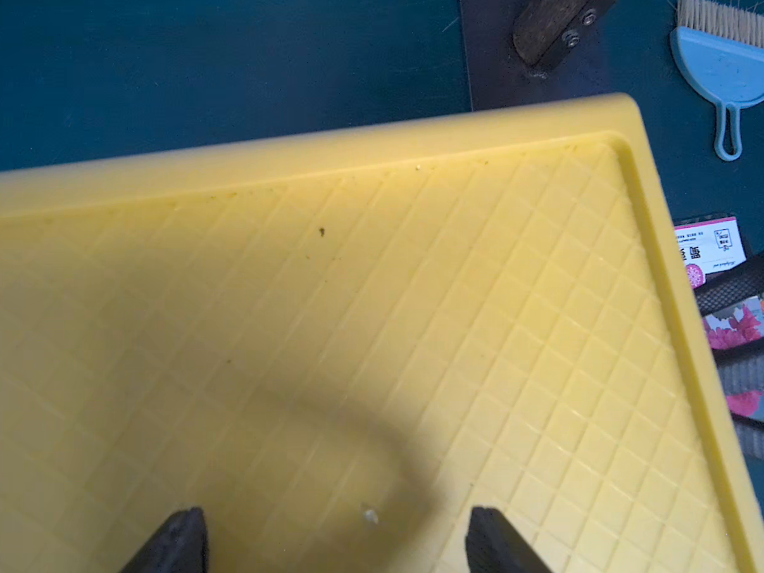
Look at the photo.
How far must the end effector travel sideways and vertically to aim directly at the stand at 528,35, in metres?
That's 0.161 metres right and 0.083 metres up.
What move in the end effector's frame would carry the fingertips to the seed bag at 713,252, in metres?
In the end effector's own frame, reaching the seed bag at 713,252 takes a move of 0.332 metres right, 0.079 metres down and 0.275 metres forward.
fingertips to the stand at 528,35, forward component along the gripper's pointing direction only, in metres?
Roughly 0.341 metres.
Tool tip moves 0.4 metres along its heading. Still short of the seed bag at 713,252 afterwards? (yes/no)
no
